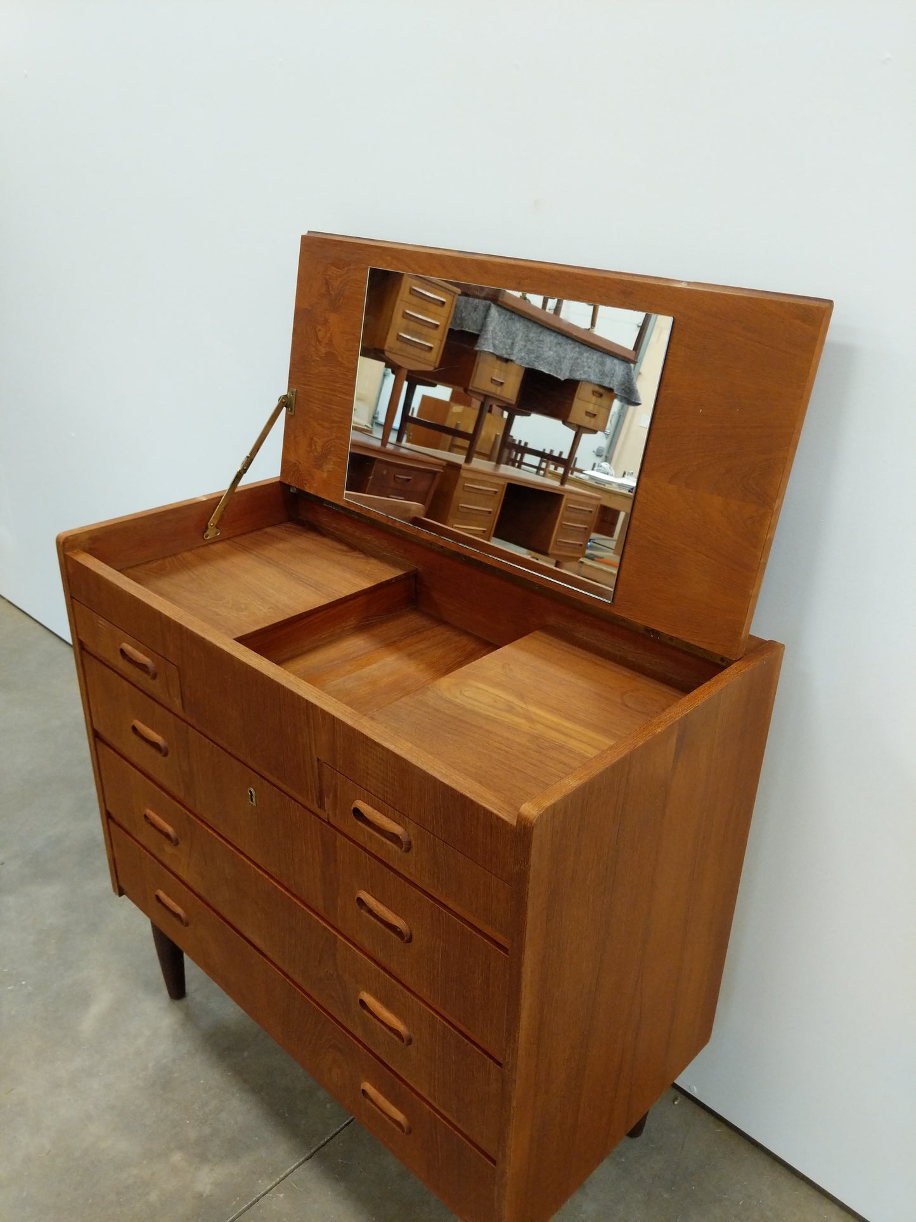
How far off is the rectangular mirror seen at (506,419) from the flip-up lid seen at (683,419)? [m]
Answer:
approx. 0.27m
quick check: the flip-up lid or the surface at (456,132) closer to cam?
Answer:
the flip-up lid
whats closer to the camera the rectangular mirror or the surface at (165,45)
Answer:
the rectangular mirror
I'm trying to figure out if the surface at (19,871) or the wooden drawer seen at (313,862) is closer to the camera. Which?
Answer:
the wooden drawer seen at (313,862)
